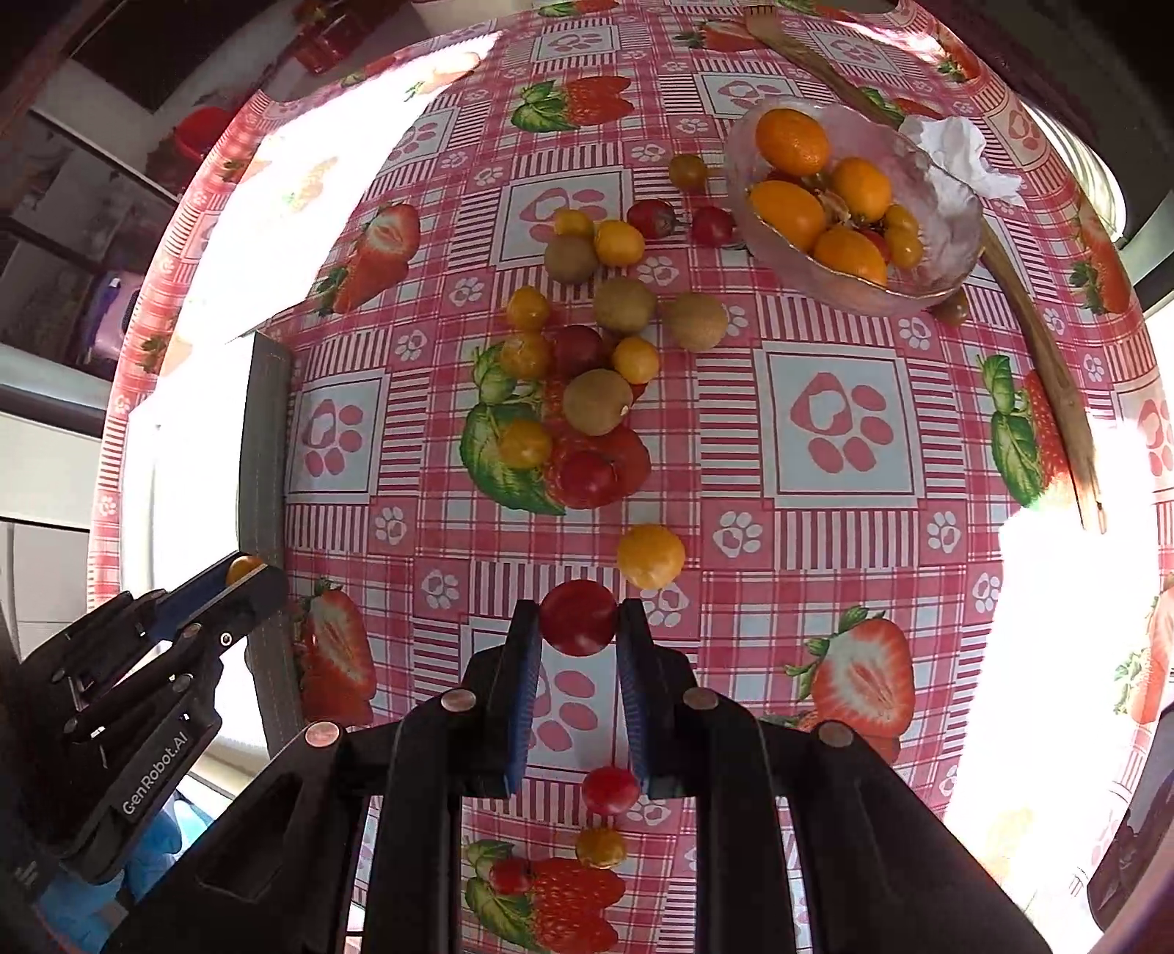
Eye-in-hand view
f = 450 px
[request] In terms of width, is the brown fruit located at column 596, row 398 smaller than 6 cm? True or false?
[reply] True.
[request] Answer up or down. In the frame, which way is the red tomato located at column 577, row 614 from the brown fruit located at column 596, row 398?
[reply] Down.
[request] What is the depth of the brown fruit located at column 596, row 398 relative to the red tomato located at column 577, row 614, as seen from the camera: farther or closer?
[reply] Farther.
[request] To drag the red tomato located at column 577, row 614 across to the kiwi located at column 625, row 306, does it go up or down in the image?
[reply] Up.
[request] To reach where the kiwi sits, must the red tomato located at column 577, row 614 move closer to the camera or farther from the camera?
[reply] Farther.
